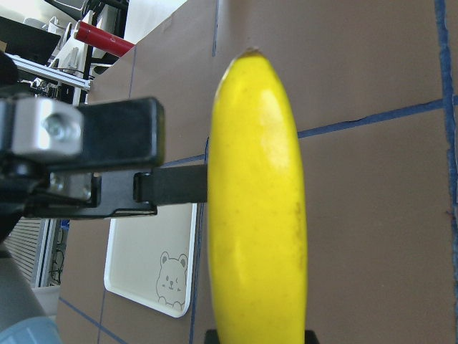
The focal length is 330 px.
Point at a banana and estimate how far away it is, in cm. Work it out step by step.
Pixel: (256, 198)
Edges: (208, 197), (304, 196)
Apparent span = sqrt((304 - 208)^2 + (197 - 196)^2) = 96 px
True span: about 3.5 cm
Depth = focal length * true span / apparent span = 330 * 3.5 / 96 = 12.0 cm
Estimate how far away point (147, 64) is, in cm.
91.2
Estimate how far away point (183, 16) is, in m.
0.798
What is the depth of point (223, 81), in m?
0.136
